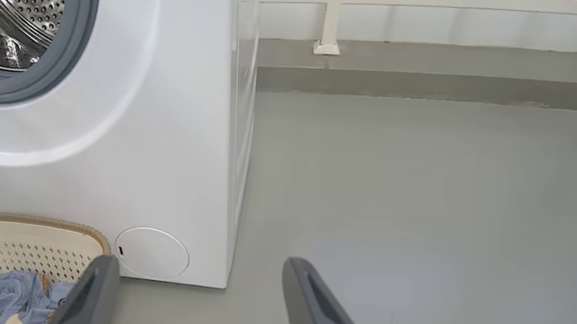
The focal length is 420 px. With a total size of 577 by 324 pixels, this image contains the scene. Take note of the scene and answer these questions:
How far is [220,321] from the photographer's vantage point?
54.7 cm

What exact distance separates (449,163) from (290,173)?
329 millimetres

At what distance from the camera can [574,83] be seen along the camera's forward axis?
1184 mm

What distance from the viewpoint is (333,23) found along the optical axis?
114.4 centimetres

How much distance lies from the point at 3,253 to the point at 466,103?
44.28 inches

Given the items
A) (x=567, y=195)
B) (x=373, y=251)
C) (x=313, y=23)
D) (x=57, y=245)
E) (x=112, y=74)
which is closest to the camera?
(x=112, y=74)

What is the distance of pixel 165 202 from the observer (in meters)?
0.480

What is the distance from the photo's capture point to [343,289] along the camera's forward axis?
0.624 meters

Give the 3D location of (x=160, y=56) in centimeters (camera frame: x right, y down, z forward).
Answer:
(-11.7, -9.9, 38.2)

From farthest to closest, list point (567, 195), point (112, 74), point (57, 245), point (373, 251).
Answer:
point (567, 195) → point (373, 251) → point (57, 245) → point (112, 74)

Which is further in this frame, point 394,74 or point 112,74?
point 394,74

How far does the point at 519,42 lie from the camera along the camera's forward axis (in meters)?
1.324

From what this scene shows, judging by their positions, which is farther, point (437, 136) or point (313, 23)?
point (313, 23)

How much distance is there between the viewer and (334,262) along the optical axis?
0.668m

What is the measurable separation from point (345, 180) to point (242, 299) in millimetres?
363

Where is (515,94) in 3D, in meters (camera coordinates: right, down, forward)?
(0.550, -0.164, 1.204)

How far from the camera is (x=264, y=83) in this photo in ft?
3.689

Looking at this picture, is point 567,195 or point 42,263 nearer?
point 42,263

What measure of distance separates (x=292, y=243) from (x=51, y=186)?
386 millimetres

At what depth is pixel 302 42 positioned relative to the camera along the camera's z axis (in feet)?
4.044

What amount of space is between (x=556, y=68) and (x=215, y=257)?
1089mm

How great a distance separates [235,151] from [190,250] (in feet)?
0.468

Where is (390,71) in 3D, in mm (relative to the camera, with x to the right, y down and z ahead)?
(248, -227, 1171)
